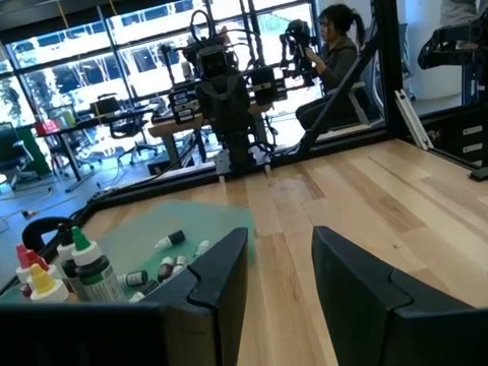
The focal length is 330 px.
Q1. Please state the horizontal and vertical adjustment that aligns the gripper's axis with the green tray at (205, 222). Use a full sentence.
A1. To line the gripper up with the green tray at (205, 222) in its own frame, it should move 80 millimetres to the left and 161 millimetres down.

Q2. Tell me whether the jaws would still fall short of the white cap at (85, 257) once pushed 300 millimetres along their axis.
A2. no

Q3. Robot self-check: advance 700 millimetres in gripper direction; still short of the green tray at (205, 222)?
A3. no

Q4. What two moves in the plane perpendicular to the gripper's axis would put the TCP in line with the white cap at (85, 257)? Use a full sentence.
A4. To center the white cap at (85, 257) on the tool axis, the gripper moves 187 millimetres to the left and 134 millimetres down.

